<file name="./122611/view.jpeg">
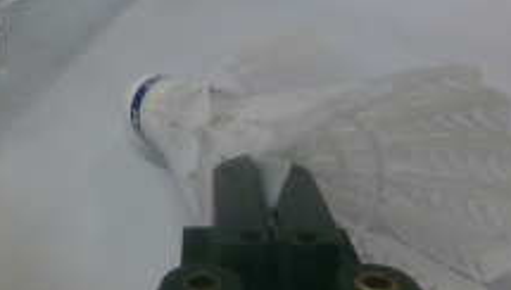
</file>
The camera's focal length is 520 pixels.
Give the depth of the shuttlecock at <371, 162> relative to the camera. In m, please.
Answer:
0.133 m.
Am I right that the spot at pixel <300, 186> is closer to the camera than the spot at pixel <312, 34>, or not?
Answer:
Yes.
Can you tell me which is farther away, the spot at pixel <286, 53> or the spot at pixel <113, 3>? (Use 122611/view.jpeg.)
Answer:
The spot at pixel <113, 3>.
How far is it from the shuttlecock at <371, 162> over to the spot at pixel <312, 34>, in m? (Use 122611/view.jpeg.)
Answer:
0.089 m.
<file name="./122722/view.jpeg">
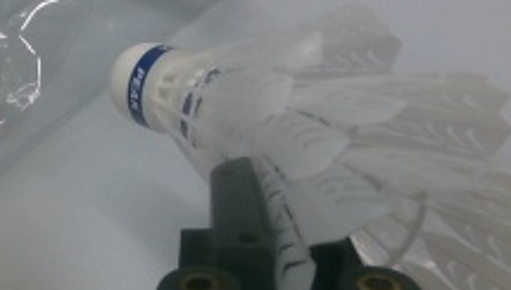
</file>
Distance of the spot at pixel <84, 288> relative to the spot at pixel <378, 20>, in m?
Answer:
0.191 m.
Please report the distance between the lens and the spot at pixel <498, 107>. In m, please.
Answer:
0.227 m.
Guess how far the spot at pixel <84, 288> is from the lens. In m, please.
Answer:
0.201 m.
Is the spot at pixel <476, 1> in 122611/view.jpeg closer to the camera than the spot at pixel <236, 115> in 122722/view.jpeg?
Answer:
No.
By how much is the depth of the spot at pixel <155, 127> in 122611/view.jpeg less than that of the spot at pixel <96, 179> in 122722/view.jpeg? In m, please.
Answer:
0.057 m.
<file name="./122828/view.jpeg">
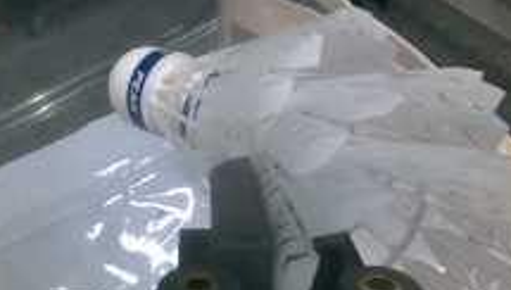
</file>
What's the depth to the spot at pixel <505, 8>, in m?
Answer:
1.665 m.
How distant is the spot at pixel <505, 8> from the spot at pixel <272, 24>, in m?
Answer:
1.609 m.
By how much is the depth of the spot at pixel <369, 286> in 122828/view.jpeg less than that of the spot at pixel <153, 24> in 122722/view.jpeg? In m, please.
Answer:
0.223 m.
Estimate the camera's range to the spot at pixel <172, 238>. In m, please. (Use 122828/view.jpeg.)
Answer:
0.381 m.
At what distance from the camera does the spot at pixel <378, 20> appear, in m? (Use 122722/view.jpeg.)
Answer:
0.269 m.
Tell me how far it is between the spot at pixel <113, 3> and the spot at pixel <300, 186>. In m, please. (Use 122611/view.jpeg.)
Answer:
0.208 m.
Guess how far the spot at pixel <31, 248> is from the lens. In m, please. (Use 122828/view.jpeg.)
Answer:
0.370 m.
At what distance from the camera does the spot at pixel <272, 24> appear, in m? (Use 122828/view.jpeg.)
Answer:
0.286 m.
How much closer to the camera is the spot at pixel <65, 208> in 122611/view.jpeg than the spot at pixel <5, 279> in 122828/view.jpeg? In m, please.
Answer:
0.162 m.
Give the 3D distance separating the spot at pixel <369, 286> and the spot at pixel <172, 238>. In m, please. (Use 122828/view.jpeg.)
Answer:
0.324 m.
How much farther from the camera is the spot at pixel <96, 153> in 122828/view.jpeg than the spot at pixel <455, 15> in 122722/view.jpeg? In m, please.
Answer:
0.158 m.
